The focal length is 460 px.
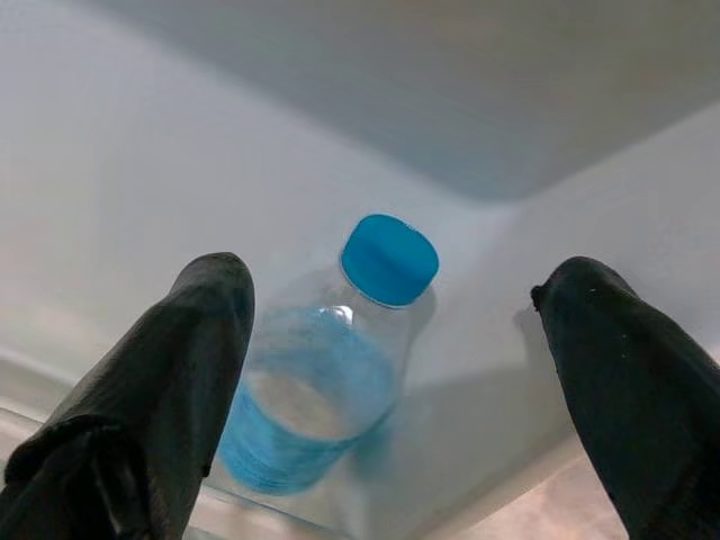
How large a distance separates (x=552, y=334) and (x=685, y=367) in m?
0.031

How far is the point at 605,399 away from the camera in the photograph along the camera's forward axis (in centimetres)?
7.6

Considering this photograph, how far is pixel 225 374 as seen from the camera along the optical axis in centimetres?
8.0

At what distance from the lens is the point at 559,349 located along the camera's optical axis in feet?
0.297

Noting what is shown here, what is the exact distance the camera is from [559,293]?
97mm

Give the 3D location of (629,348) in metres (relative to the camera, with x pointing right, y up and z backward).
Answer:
(0.043, -0.013, -0.073)

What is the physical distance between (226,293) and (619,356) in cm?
6.9

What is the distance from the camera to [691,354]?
0.221 ft

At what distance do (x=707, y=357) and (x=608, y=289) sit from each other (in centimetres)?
2.5

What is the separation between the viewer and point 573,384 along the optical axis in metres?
0.085

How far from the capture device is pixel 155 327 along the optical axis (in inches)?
2.68

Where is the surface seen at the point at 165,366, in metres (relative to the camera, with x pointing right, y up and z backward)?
(-0.027, -0.014, -0.063)

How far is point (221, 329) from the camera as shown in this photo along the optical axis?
7.8 centimetres

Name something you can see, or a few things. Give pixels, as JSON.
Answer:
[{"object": "bottle", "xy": [326, 372]}]
